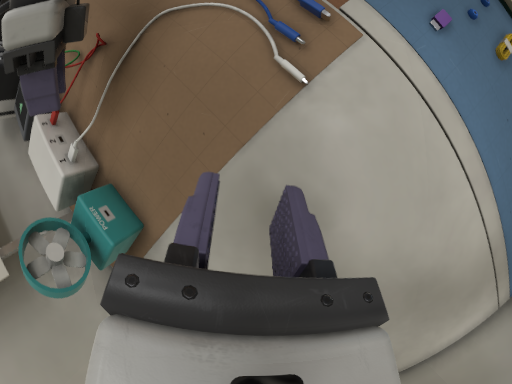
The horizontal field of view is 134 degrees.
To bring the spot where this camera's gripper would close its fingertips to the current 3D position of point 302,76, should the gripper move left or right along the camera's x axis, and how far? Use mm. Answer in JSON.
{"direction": "right", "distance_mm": 48}

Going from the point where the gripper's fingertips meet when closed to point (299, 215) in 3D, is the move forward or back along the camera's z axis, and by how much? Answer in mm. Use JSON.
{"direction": "back", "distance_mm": 28}

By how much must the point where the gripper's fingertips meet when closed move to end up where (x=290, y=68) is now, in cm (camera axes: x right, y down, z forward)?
(3.8, -12.2, 4.9)

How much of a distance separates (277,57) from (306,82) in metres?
0.038

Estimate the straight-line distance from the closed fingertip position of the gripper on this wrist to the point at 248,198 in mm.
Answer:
113

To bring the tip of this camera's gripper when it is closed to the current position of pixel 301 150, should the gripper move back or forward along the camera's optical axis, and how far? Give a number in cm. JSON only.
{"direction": "forward", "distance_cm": 8.4}

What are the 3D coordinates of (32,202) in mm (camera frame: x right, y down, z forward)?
(-476, 22, 291)

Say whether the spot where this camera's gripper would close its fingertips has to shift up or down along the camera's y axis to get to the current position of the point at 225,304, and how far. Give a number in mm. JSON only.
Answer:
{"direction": "down", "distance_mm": 25}

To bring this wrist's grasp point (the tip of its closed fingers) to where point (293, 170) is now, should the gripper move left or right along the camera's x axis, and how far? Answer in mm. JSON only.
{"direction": "right", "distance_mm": 44}

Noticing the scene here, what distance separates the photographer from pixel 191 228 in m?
0.082

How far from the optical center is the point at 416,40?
14.5 centimetres

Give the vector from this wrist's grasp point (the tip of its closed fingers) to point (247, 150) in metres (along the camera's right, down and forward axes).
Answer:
(-0.004, -0.051, 0.097)

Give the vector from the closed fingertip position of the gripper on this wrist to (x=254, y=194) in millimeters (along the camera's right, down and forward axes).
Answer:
(4, -4, 110)

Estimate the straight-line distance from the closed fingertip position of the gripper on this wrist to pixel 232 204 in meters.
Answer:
0.122

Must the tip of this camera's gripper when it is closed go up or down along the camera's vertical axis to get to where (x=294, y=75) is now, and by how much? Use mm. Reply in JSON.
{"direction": "up", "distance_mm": 116}

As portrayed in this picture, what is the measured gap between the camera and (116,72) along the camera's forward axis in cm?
23.6

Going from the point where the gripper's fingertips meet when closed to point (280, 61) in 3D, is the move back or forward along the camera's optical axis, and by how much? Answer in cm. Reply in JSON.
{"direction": "forward", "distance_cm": 5.2}

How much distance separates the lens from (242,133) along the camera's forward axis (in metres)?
0.222
